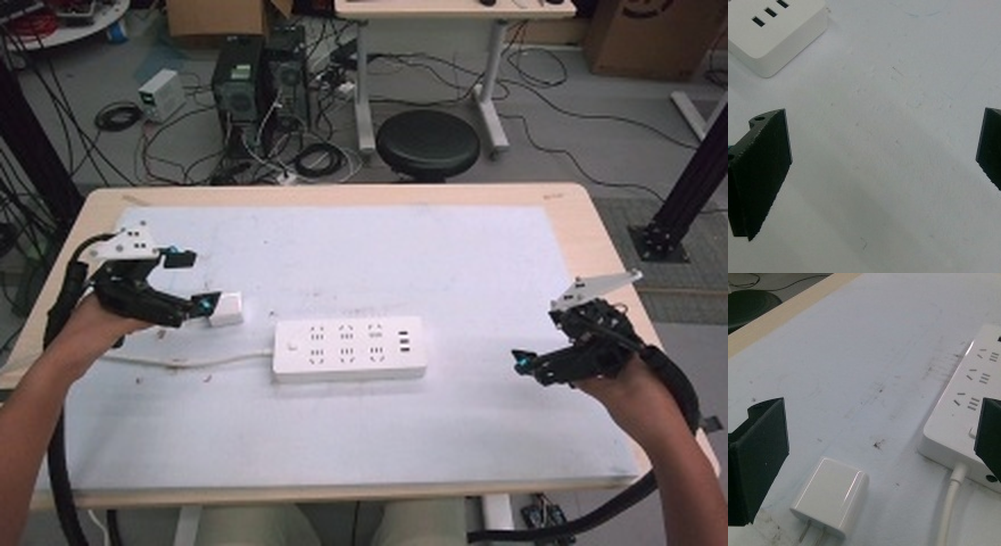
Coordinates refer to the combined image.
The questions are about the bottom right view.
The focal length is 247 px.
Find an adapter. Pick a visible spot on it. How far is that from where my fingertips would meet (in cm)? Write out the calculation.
Where the fingertips would meet: pixel (882, 423), depth ≈ 11.2 cm
Adapter: pixel (829, 495), depth ≈ 18.7 cm
Forward = object depth - fingertip depth = 18.7 - 11.2 = 7.5 cm
Right of the fingertips ≈ -3.3 cm
Down from the fingertips ≈ 5.9 cm
Distance = sqrt(forward^2 + right^2 + down^2) = sqrt(7.5^2 + (-3.3)^2 + 5.9^2) = 10.1 cm
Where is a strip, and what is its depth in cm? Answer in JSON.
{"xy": [992, 391], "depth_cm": 24.8}
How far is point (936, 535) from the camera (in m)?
0.19
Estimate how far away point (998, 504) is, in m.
0.20
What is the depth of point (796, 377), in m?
0.32
